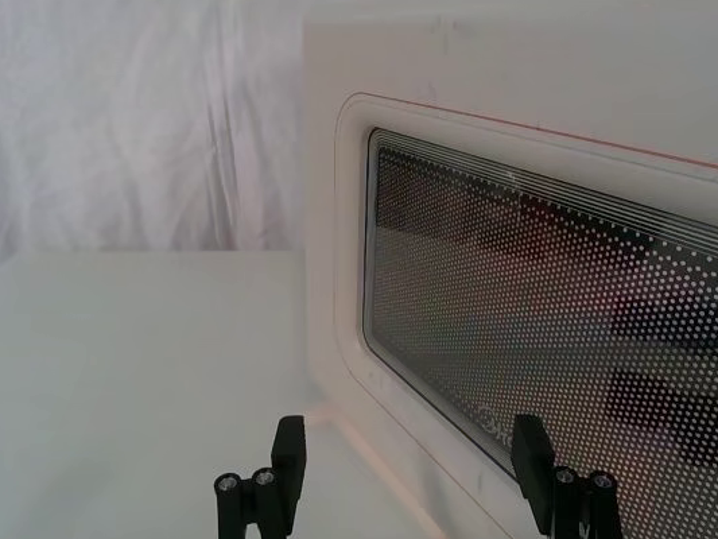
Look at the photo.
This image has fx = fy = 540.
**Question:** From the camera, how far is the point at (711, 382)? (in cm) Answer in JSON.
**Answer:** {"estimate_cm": 15.2}

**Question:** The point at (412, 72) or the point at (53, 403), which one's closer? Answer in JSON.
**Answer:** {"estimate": "point at (412, 72)"}

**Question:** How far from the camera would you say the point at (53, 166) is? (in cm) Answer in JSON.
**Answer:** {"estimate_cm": 65.2}

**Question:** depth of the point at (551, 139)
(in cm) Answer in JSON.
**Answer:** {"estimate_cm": 16.9}

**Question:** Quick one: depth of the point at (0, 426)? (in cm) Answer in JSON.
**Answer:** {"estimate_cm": 36.9}

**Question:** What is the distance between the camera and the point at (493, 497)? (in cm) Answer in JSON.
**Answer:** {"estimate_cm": 23.1}

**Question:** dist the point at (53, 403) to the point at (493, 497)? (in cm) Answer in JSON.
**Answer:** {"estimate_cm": 31.9}

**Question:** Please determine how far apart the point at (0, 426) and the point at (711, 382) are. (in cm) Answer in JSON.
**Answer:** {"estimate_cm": 41.3}

